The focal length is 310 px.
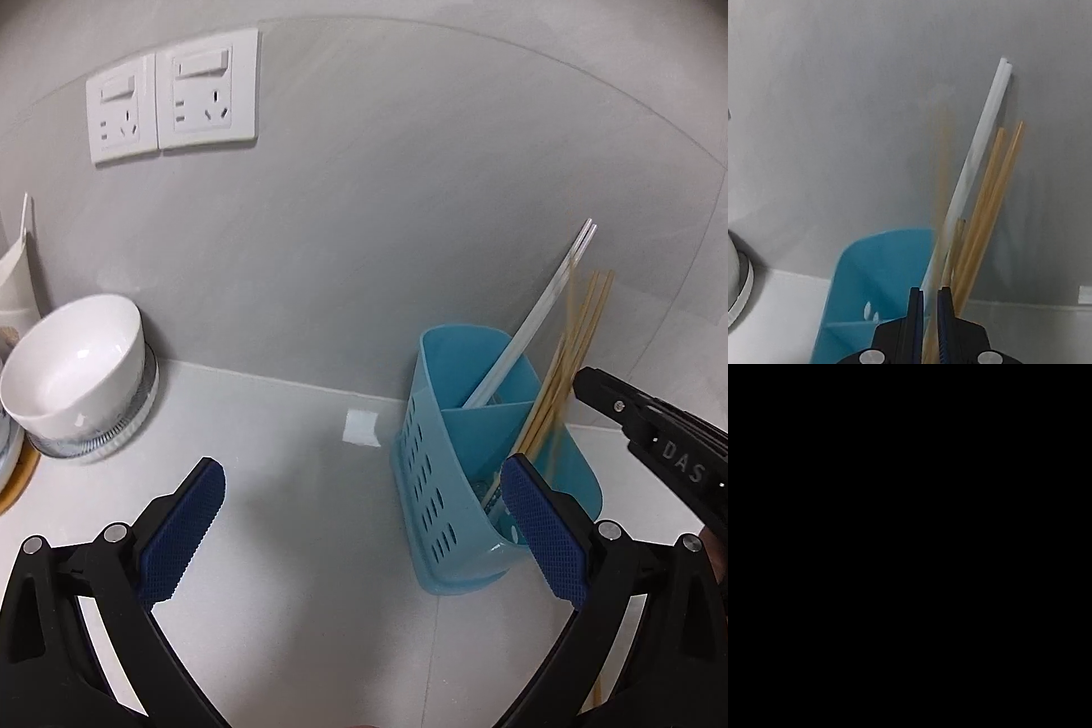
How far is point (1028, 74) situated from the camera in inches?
6.16

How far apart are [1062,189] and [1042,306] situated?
0.453ft

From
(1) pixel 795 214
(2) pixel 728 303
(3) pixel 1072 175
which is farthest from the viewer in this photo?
(2) pixel 728 303

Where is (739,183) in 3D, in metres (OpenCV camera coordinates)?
(-0.200, -0.004, 0.327)

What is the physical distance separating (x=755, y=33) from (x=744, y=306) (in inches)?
14.50

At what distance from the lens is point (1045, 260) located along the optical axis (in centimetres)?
22.9

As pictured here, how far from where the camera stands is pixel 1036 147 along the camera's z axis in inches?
7.06

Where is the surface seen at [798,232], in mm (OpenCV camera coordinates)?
(-129, 55, 337)

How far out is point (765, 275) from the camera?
0.43m

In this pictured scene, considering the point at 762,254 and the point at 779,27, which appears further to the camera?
the point at 762,254

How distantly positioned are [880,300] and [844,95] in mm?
158

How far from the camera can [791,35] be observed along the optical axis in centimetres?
19.4

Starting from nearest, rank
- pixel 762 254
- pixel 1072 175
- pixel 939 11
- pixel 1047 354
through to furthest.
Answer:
pixel 939 11 < pixel 1072 175 < pixel 1047 354 < pixel 762 254

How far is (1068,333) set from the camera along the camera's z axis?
228 mm

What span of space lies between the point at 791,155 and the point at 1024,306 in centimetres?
26.0

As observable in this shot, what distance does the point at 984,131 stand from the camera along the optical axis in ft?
0.54

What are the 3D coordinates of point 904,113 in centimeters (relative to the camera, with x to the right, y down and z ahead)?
(-0.4, -4.5, 20.1)

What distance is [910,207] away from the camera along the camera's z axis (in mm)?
248

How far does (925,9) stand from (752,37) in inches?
5.50

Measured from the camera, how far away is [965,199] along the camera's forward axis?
17.5 cm

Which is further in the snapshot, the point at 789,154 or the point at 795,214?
the point at 795,214

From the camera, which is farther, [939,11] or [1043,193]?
[1043,193]

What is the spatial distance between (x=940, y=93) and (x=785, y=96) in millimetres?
125
